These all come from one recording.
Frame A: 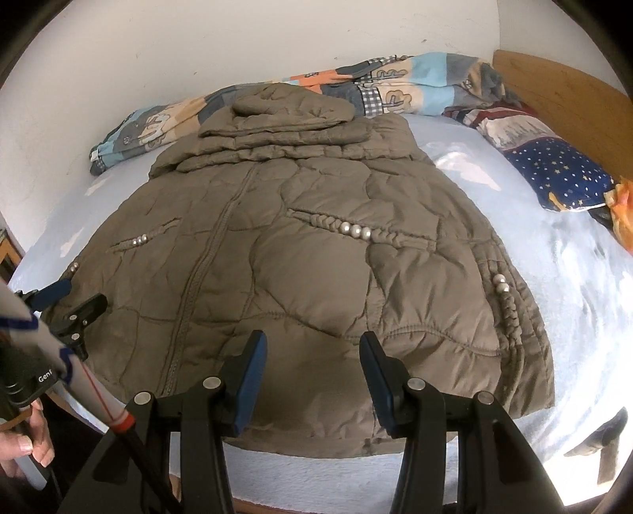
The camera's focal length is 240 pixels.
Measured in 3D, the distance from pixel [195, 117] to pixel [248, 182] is 65.6 cm.
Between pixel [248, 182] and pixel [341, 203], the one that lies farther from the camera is pixel [248, 182].
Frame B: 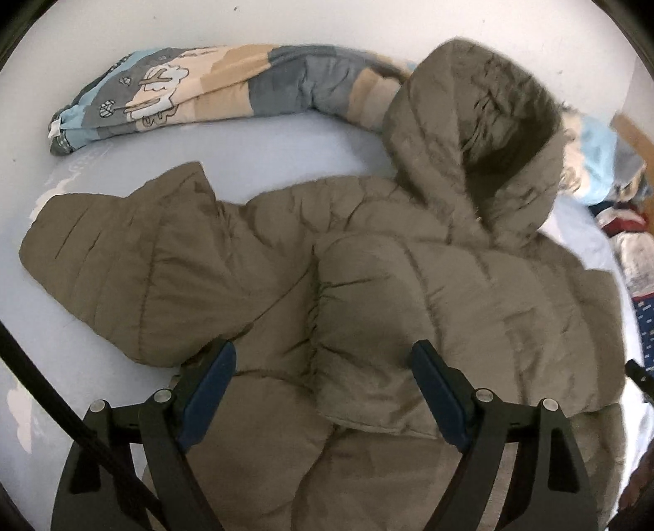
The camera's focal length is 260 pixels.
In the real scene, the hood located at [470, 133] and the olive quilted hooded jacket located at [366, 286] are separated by 31.1 cm, point to point.
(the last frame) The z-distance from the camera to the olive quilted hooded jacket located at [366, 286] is 13.6 cm.
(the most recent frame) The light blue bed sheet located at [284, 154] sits 33.8 cm from the camera.
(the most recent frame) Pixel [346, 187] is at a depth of 25.8 cm.
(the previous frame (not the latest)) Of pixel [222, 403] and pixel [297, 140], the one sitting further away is pixel [297, 140].
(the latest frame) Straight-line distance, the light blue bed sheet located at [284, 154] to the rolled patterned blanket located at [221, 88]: 20.1 cm.
